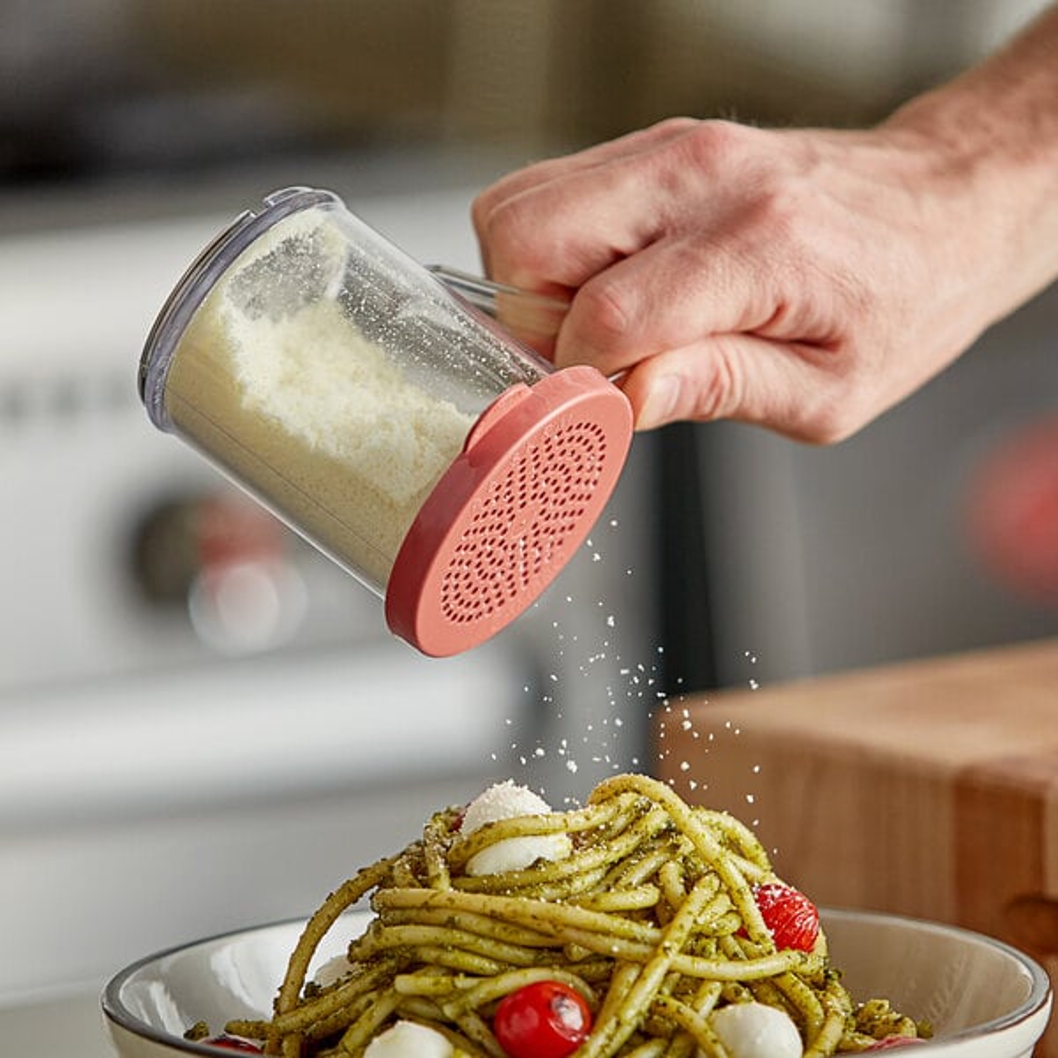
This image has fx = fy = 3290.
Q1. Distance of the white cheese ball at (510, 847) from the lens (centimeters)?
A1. 74.3 cm.

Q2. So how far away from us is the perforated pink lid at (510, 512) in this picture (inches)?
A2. 29.5 in.

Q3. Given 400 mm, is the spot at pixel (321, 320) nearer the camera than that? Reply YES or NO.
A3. NO.

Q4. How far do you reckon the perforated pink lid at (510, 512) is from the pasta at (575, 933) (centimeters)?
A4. 9.9 cm.

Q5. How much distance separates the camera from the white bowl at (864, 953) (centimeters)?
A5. 78.2 cm.

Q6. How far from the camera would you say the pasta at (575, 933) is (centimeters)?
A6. 71.7 cm.

